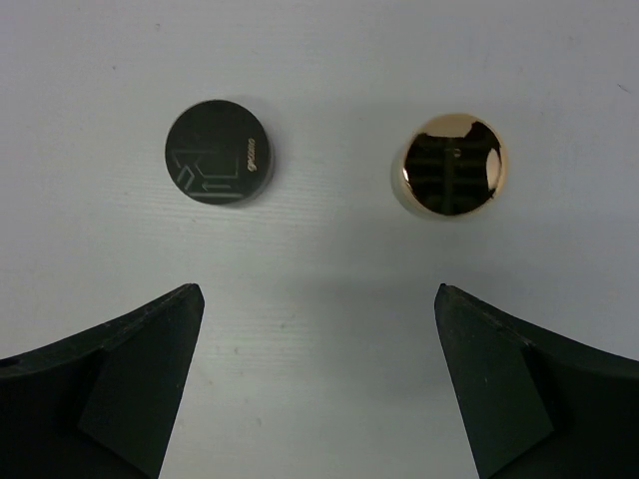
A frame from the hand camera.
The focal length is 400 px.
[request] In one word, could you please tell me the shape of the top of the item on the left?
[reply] Circle
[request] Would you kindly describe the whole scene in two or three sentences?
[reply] Two small round objects sit apart on a plain, pale surface: a black one with gold lettering on the left and a shiny gold one on the right. The gold one's top reflects dark shapes like a mirror. Two black gripper fingers reach in from the lower corners.
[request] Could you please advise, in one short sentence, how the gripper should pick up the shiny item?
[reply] Grip it gently by its sides so the mirror-like top doesn't get scratched.
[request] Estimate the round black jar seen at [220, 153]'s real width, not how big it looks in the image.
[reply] The round black jar seen at [220, 153]: about 6.2 centimeters.
